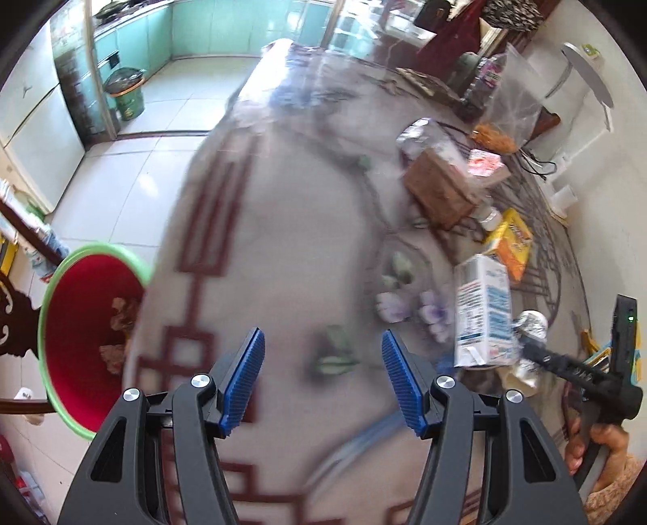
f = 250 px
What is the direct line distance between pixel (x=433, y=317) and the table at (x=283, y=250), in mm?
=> 153
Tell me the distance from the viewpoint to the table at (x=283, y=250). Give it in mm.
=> 205
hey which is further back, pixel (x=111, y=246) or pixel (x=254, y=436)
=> pixel (x=111, y=246)
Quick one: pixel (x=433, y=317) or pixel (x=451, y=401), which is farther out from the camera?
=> pixel (x=433, y=317)
